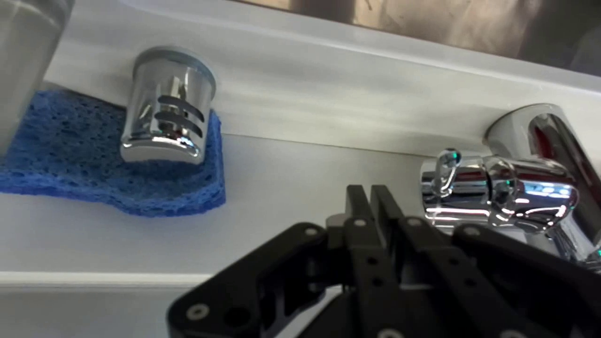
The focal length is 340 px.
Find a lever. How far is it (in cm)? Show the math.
Position in the image: (444, 172)
Endpoints: (437, 196), (452, 148)
Apparent size = √((452 - 437)² + (196 - 148)²) = 50 px
True size ≈ 3.1 cm
Distance from the camera = focal length × true size / apparent size = 340 × 3.1 / 50 = 21.1 cm
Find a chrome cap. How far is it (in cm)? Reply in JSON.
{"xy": [169, 108], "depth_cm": 16.6}
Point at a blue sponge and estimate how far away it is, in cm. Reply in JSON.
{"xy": [113, 160], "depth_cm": 18.7}
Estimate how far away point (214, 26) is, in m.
0.173
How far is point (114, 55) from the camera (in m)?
0.183
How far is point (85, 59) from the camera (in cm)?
18.5
